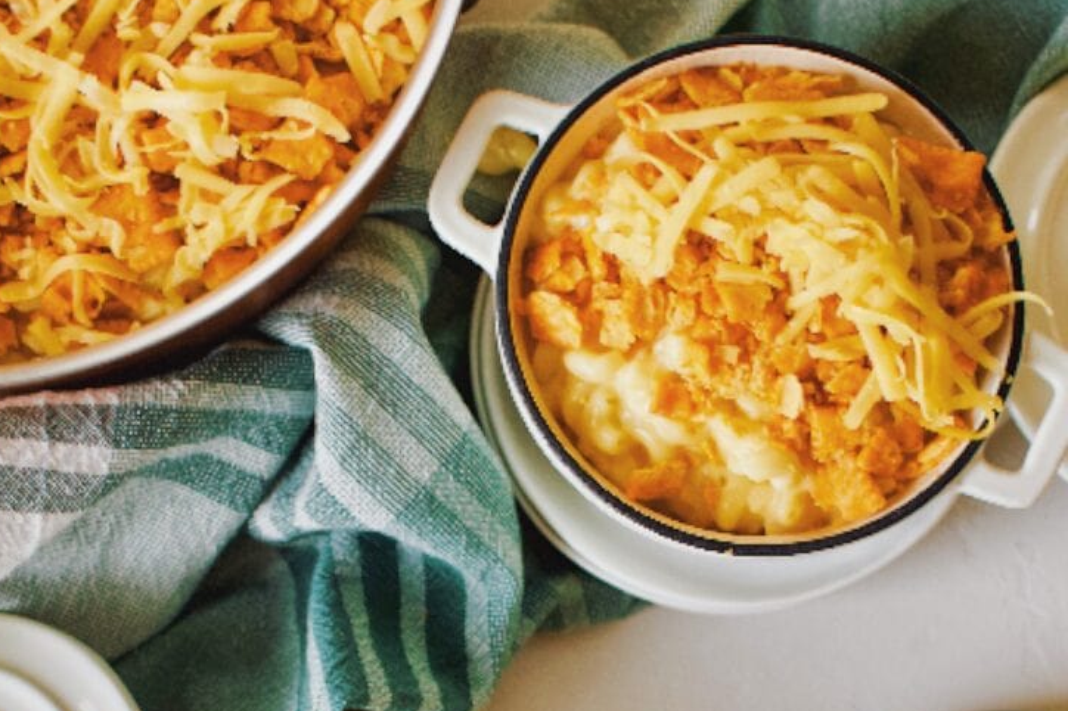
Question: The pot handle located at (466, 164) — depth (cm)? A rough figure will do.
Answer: 49

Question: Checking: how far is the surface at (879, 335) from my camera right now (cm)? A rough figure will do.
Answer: 47

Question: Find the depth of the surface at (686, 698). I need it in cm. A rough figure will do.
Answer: 56

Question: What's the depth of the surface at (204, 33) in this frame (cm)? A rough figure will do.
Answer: 48

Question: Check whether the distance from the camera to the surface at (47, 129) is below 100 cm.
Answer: yes

